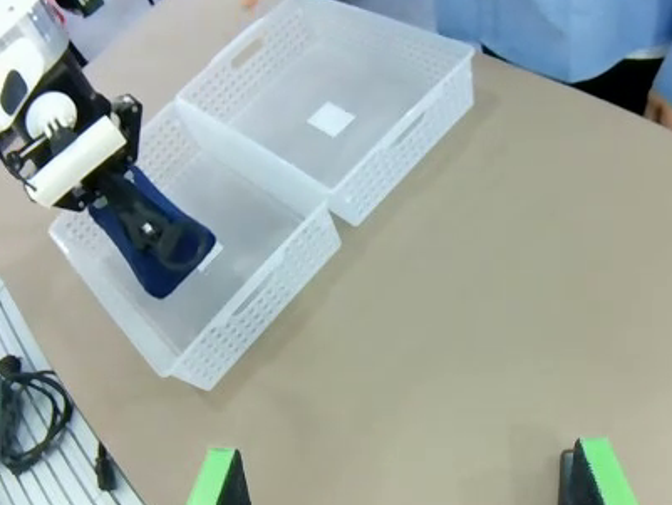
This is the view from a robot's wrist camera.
Operator: Quick one: depth of the spot at column 116, row 279?
A. 1495 millimeters
B. 310 millimeters
C. 3285 millimeters
D. 681 millimeters
Robot: D
Operator: What's the distance to the spot at column 324, row 400 from the camera position?
A. 805 millimeters
B. 1962 millimeters
C. 1257 millimeters
D. 515 millimeters
Robot: D
Operator: How far is the spot at column 441, row 319 located from the spot at column 324, row 400?
A. 123 millimeters
B. 176 millimeters
Robot: A
Operator: What is the distance between the spot at column 505, row 487 and the spot at column 51, row 333, measured point to point?
A. 544 millimeters
B. 2356 millimeters
C. 1132 millimeters
D. 4902 millimeters
Robot: A
Operator: Give me the depth of the spot at column 255, row 467.
A. 947 millimeters
B. 505 millimeters
C. 1777 millimeters
Robot: B
Operator: depth check: the spot at column 51, row 333 vs the spot at column 441, row 319, which is farther
A. the spot at column 51, row 333
B. the spot at column 441, row 319
Robot: A
Operator: Tell me how far into the scene the spot at column 342, row 396 sits, measured from the camera.
A. 512 millimeters
B. 338 millimeters
Robot: A
